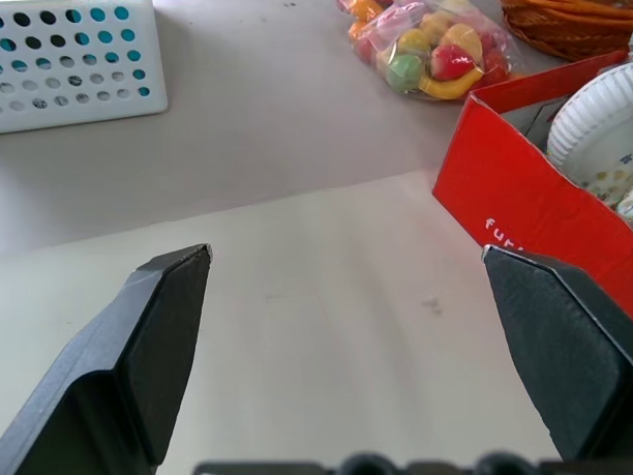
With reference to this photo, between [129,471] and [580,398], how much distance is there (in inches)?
3.01

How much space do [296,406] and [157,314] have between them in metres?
0.14

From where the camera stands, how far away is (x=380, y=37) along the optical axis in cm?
36.2

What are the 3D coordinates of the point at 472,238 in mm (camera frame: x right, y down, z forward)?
(105, 1, 275)

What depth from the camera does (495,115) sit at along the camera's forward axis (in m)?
0.23

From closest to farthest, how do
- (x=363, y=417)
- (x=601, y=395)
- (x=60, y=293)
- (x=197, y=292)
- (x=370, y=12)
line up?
(x=601, y=395), (x=197, y=292), (x=363, y=417), (x=60, y=293), (x=370, y=12)

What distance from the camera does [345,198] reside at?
0.29 m

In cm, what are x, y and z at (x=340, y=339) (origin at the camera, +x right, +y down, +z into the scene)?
(1.3, 5.6, 22.0)

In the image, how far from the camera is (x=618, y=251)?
19.3cm

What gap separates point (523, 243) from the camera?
0.24 m

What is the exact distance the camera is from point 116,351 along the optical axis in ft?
0.20

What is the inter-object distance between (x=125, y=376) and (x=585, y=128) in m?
0.24

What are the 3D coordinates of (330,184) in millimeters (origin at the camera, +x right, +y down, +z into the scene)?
(10, -38, 296)

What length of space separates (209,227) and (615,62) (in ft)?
1.00

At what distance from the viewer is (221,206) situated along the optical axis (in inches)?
10.85

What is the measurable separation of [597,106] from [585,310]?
19.6cm

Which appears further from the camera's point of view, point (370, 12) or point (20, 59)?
point (370, 12)

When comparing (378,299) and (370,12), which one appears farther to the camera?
(370,12)

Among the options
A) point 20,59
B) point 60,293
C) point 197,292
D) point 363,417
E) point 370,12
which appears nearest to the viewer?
point 197,292

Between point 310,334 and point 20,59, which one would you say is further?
point 20,59

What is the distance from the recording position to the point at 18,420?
0.06 m

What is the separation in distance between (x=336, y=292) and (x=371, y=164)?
0.394ft

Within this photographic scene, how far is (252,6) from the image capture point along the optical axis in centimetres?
46.0
